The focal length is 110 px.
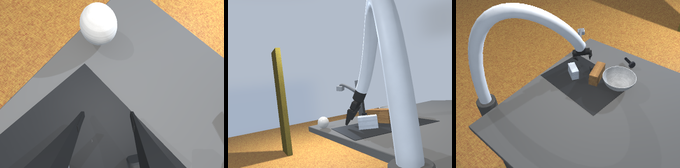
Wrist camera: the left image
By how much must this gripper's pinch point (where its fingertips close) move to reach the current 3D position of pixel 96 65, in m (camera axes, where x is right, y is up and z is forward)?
(-0.021, 0.074, 0.031)

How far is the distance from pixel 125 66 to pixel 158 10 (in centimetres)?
14.3

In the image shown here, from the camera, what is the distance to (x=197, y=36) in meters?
0.993

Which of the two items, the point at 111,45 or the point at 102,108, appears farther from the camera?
the point at 111,45

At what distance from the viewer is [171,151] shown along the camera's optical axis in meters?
0.173

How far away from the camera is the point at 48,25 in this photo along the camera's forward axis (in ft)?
2.650

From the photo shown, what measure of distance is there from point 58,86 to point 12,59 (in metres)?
0.847

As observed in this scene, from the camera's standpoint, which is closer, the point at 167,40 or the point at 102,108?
the point at 102,108

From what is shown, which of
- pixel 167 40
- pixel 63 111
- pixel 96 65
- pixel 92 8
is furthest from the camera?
pixel 167 40

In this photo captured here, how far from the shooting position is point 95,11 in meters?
0.133

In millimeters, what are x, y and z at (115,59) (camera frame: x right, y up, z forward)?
(7, 44, 187)

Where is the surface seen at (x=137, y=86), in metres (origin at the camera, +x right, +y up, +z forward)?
(0.044, -0.003, 0.184)

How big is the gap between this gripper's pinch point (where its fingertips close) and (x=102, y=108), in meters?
0.021

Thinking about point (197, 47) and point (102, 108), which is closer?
point (102, 108)

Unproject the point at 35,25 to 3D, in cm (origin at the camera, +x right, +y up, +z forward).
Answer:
(-57.8, 43.6, 79.2)

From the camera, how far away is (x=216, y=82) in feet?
0.685

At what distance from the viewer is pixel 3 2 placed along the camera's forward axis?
0.788 meters

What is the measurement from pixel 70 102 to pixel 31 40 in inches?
34.50

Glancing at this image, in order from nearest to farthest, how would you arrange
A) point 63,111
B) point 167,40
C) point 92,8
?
point 92,8 < point 63,111 < point 167,40

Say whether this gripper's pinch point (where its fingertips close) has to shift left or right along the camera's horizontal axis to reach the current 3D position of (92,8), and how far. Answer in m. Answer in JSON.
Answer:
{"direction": "left", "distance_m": 0.018}

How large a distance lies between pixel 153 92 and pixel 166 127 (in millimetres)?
63

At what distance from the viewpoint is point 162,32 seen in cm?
21.1

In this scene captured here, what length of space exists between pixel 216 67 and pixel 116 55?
0.686ft

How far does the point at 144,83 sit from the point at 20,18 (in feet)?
3.518

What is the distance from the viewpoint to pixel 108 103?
0.171 metres

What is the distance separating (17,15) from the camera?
0.787 meters
